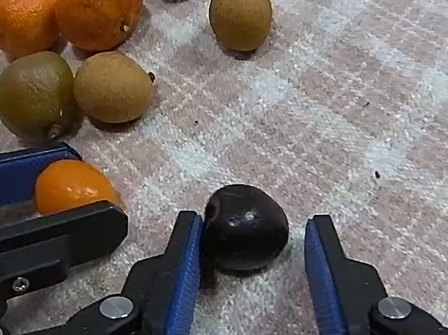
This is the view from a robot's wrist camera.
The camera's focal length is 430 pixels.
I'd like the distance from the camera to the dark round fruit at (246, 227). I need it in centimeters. 11.0 cm, roughly.
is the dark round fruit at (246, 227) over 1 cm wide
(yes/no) Yes
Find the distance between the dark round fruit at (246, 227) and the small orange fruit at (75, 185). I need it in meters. 0.054 m or so.
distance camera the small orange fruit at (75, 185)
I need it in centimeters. Looks like 12.3 cm.
